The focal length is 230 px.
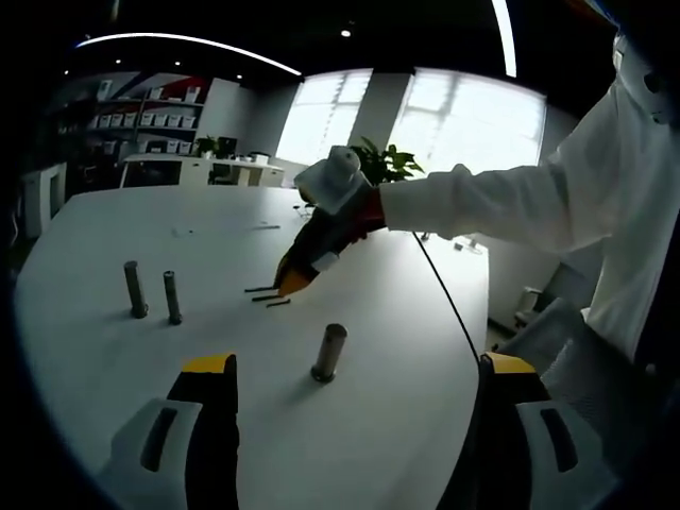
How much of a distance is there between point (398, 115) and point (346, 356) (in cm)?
291.5

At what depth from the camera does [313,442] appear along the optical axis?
0.138m

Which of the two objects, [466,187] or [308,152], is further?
[308,152]

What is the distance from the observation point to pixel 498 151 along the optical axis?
6.072 ft

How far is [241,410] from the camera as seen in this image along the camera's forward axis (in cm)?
14.2

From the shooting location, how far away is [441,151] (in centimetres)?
222.1

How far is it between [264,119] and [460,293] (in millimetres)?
5155

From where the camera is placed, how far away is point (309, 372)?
0.690 feet

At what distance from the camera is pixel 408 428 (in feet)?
0.559

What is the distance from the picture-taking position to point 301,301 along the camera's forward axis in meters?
0.323

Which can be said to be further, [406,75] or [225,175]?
[225,175]

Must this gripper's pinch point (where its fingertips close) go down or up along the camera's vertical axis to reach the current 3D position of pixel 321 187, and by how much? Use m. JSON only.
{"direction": "up", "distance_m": 0.138}

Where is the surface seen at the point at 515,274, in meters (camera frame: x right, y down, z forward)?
(1.696, 0.163, 1.927)

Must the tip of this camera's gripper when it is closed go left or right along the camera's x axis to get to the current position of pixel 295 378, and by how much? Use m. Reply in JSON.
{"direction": "left", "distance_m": 0.062}

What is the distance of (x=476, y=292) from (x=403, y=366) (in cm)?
44.6

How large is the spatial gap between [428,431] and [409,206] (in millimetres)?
259

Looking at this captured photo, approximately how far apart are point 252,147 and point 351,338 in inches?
206.87

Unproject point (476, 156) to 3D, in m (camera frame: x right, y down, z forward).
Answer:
(1.326, -1.116, 2.008)

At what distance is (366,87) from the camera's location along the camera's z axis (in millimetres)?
2548

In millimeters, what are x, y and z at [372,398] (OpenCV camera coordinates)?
(18, 144, 199)

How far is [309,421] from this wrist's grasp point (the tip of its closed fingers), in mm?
102

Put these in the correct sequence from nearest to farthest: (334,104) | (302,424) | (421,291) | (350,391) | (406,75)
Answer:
(302,424) < (350,391) < (421,291) < (406,75) < (334,104)

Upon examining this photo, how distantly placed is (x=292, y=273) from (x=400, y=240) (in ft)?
2.140

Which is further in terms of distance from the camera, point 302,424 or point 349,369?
point 349,369

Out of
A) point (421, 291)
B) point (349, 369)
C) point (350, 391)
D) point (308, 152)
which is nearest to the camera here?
point (350, 391)

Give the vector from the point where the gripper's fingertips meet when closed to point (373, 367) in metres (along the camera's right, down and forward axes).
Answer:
(0.019, 0.069, 0.128)

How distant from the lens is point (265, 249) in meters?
0.445
